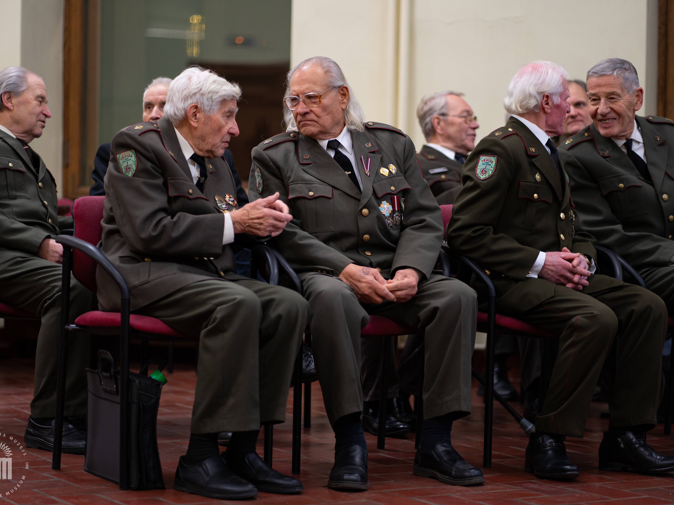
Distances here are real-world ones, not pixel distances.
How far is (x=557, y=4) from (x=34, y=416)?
5261mm

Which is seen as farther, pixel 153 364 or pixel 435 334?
pixel 153 364

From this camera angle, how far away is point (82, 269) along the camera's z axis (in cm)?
550

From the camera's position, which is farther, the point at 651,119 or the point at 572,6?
the point at 572,6

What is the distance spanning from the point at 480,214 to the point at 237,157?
18.7ft

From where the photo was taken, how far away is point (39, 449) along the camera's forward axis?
238 inches

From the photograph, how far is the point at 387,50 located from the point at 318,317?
551 centimetres

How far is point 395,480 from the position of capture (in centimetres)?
539

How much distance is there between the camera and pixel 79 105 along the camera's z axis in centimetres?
1186

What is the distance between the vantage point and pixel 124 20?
11991 millimetres

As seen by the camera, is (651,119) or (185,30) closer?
(651,119)

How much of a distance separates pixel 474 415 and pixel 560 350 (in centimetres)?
239

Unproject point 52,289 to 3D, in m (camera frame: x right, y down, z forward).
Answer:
(-1.06, 0.14, 6.17)

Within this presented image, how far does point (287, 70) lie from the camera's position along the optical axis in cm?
1158

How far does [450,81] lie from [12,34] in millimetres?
2917

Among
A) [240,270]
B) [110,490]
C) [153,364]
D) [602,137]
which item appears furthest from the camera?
[153,364]

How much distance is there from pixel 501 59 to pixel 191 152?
508 cm

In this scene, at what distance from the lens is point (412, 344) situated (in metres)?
7.21

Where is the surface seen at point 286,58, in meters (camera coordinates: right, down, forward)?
(-0.36, -1.36, 11.65)

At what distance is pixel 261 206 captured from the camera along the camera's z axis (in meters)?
5.39

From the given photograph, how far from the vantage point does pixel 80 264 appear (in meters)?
5.49

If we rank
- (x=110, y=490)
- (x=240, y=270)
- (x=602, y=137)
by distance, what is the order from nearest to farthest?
(x=110, y=490) < (x=602, y=137) < (x=240, y=270)

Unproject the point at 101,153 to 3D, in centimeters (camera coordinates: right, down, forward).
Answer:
(-125, -53, 878)
